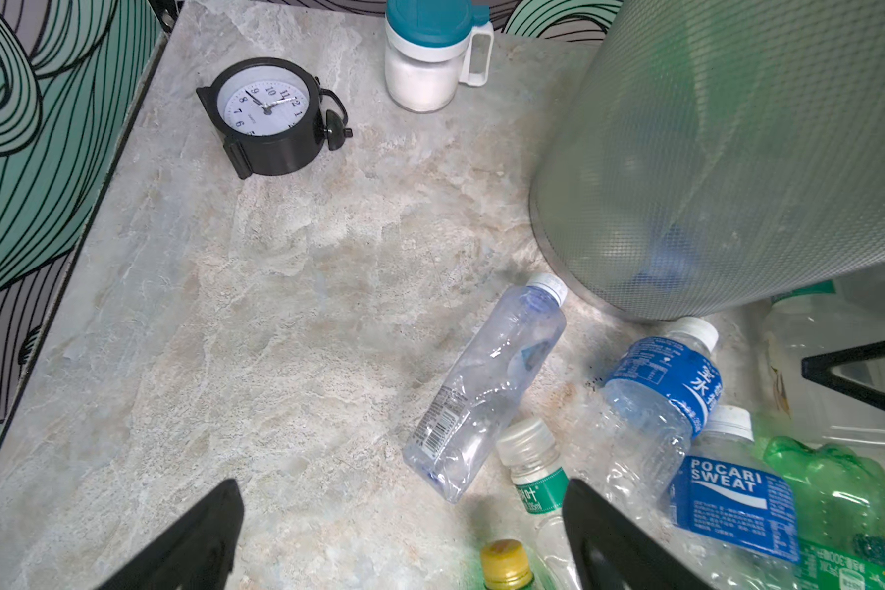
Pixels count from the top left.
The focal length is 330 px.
### Moving the black alarm clock the least distance sideways to touch a side border, which border, right or left, would it touch?
Left.

### Suppose someone at the camera is told the white jar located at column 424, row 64 is leftward of the black alarm clock. Were they told the truth?
No.

